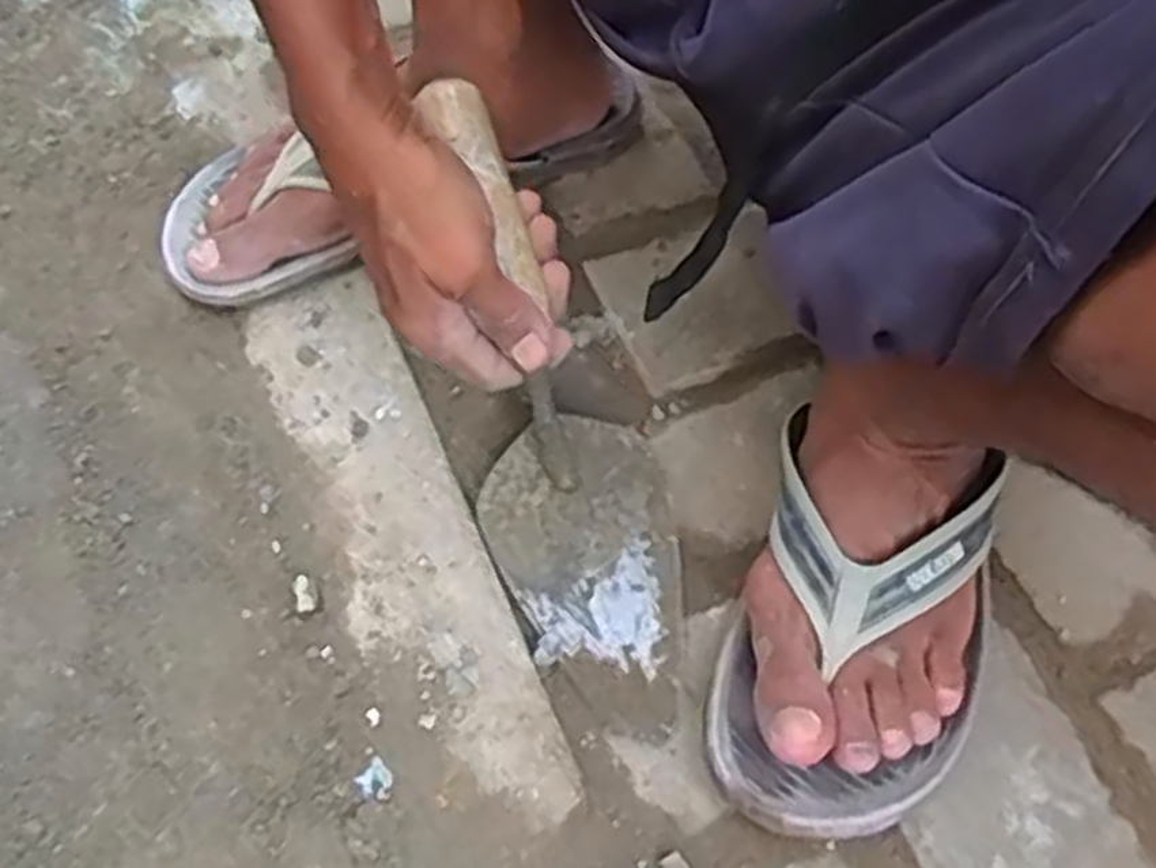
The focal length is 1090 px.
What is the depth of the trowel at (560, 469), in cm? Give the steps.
Endpoints: (459, 79), (631, 734)
Actual size: about 31.8 cm
Size in pixels = sqrt((631 - 459)^2 + (734 - 79)^2) = 677 px
Distance from the camera = focal length * actual size / size in pixels = 1090 * 31.8 / 677 = 51.2 cm
